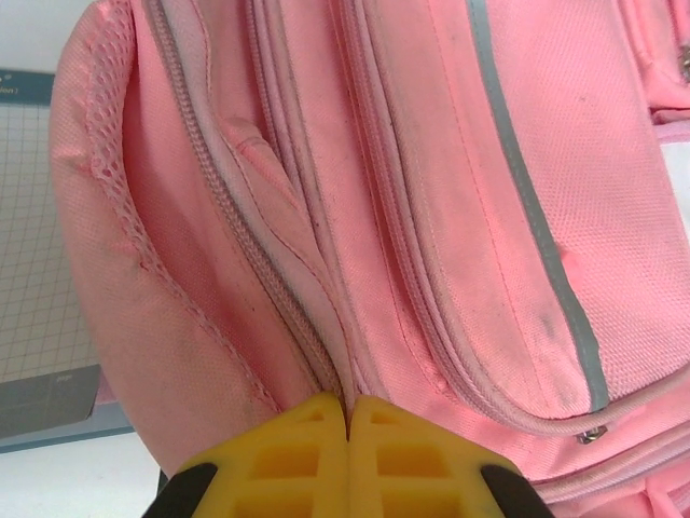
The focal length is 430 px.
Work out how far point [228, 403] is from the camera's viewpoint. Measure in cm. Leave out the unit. 9.4
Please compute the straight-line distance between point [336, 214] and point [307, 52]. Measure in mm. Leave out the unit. 44
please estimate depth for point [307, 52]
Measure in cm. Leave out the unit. 11.2
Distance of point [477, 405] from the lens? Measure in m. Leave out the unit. 0.119
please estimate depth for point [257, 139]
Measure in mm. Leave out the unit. 103
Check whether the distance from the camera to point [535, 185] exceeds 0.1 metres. yep
